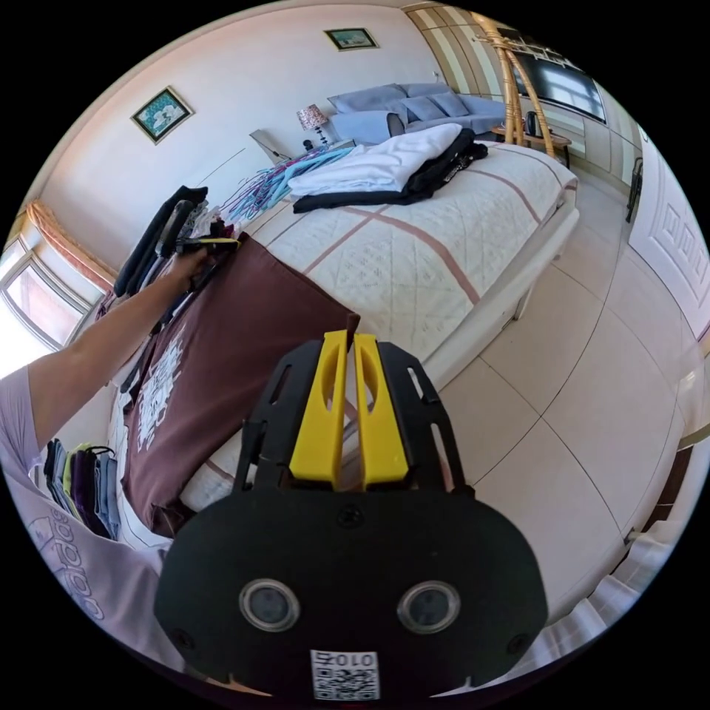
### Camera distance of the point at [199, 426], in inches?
9.1in

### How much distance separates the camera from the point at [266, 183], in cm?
68.3cm

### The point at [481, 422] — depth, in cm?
64.1cm

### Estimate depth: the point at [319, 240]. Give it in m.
0.288m

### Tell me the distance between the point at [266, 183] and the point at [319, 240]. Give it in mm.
806mm

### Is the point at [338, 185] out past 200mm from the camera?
Yes

